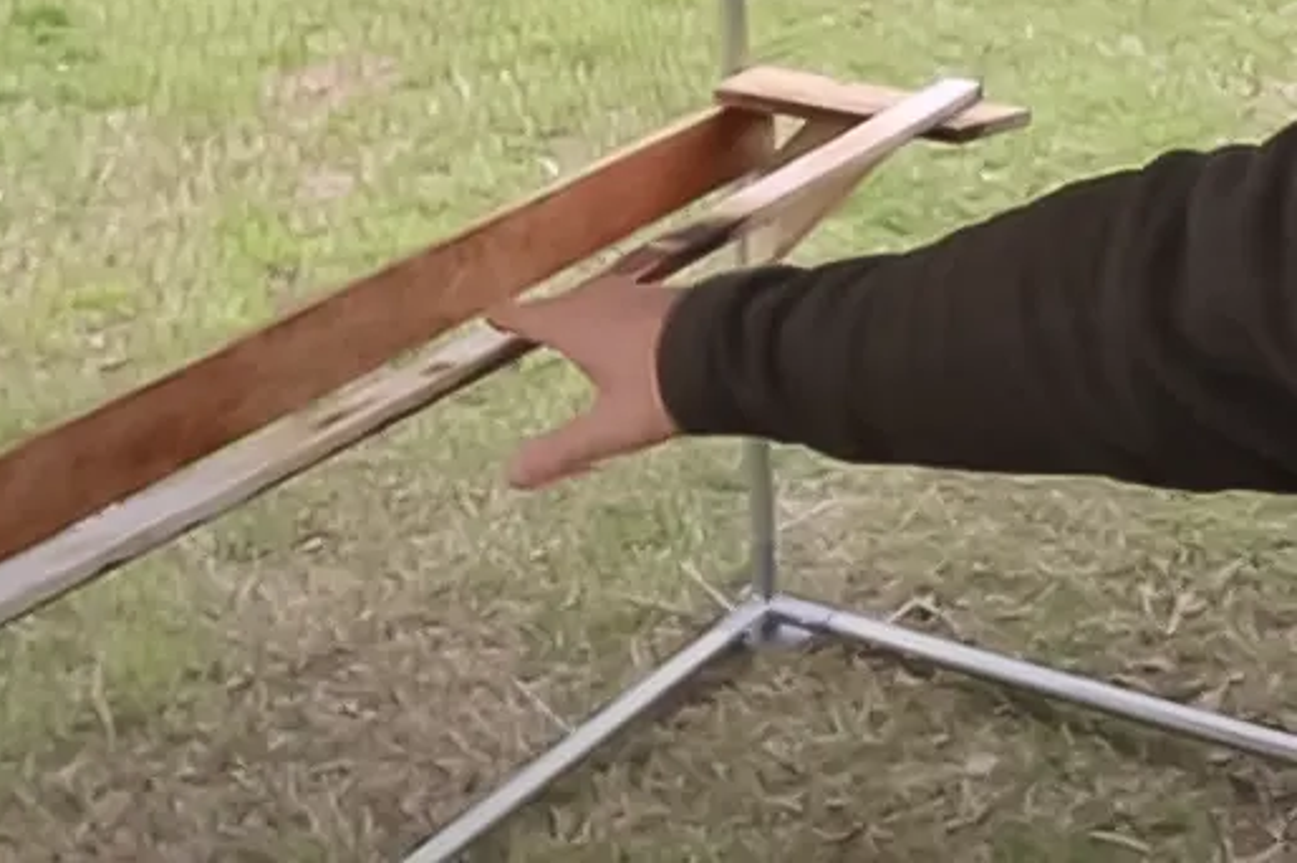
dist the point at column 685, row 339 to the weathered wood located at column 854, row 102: 3 feet
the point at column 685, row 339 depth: 8 feet
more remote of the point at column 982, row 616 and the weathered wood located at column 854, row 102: The point at column 982, row 616
